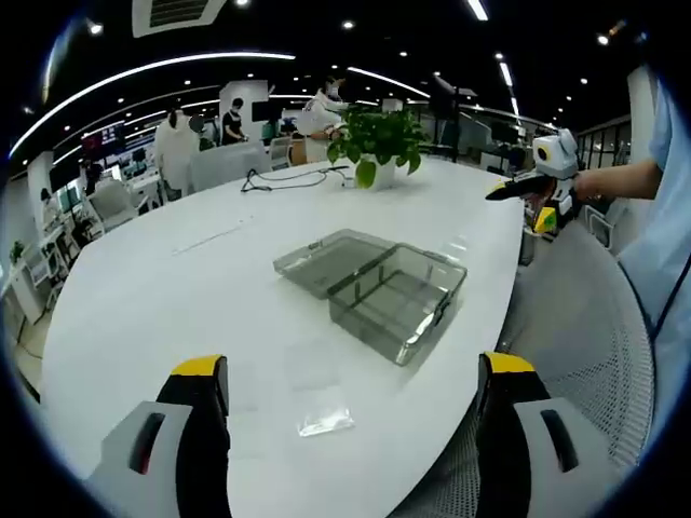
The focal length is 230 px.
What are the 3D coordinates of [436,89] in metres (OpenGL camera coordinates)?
(0.774, 1.525, -1.533)

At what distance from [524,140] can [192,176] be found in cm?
590.9

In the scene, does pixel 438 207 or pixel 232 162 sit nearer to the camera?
pixel 438 207

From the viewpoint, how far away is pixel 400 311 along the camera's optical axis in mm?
290

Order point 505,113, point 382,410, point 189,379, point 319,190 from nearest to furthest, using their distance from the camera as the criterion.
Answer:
1. point 189,379
2. point 382,410
3. point 319,190
4. point 505,113

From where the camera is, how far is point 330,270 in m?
0.326

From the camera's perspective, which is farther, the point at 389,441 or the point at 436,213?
the point at 436,213

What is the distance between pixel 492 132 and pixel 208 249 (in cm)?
566.3

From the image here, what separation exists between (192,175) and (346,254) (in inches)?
39.49

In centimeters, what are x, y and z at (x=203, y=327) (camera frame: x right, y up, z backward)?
(-19.9, -9.4, -25.1)

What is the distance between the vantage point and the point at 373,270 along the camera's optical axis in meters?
0.316

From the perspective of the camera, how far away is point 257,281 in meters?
0.343

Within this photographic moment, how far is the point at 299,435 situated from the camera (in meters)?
0.153

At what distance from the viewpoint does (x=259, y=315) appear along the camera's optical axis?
0.919 ft

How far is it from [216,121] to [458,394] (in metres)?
6.110

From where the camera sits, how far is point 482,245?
0.449 m

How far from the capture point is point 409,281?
345 mm
